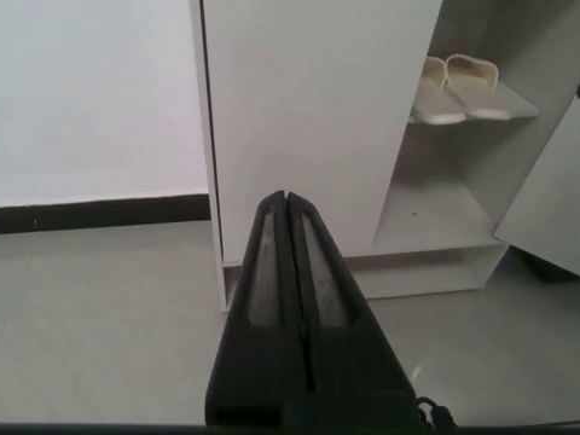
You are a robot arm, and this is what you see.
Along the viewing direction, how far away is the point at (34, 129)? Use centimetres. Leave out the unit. 66.4
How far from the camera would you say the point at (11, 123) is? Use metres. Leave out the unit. 0.650
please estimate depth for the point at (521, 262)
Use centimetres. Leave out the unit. 84.7
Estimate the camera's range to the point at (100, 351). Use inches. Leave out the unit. 25.1
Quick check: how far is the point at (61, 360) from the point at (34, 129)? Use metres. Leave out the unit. 0.405
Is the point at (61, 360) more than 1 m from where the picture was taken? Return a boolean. False
